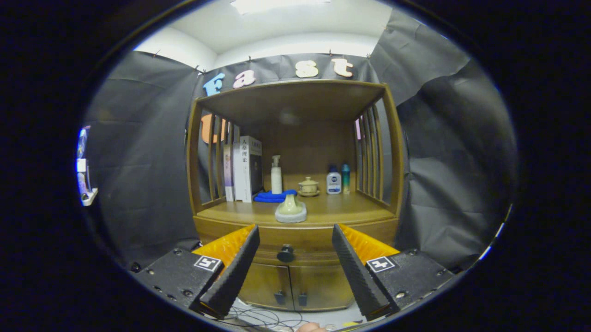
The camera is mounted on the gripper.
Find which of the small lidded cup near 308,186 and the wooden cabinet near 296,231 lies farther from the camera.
the small lidded cup
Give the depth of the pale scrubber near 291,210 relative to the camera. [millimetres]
~326 mm
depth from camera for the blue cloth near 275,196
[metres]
~0.523 m
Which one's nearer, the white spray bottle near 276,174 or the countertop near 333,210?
the countertop
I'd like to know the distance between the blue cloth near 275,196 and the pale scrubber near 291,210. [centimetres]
~20.8 cm
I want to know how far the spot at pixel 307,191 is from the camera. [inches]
~22.8 in
